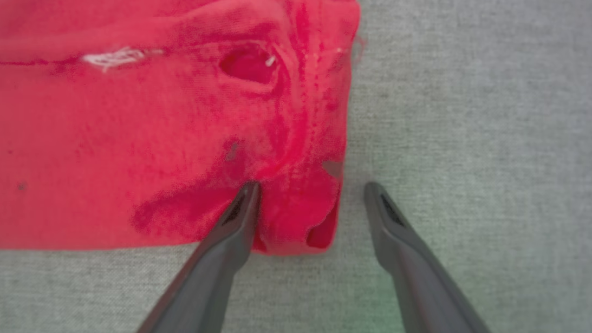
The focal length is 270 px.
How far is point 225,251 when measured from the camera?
7.5 centimetres

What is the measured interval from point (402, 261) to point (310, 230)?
0.032 m

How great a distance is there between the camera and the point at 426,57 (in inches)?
3.96

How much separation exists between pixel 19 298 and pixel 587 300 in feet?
0.727

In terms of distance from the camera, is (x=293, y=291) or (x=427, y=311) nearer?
(x=427, y=311)

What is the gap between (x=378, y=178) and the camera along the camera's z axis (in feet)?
0.316

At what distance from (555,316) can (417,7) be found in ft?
0.438

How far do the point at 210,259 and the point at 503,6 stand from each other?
145 millimetres

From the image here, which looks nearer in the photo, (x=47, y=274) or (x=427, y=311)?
(x=427, y=311)

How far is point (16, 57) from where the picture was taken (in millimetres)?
96

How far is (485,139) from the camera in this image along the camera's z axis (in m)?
0.097

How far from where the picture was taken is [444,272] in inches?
2.66

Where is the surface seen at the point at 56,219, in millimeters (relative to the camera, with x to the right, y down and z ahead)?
(-85, 19, 94)

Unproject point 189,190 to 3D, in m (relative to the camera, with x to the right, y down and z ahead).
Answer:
(-0.037, 0.008, 0.093)

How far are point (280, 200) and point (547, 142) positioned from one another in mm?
107

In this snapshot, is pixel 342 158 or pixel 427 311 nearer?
pixel 427 311

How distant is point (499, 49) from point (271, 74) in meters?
0.091

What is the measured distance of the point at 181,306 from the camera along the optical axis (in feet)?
0.198

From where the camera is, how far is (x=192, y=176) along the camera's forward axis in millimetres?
93

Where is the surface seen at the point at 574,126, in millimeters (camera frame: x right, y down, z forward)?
(112, -16, 98)

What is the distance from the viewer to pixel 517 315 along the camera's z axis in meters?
0.093
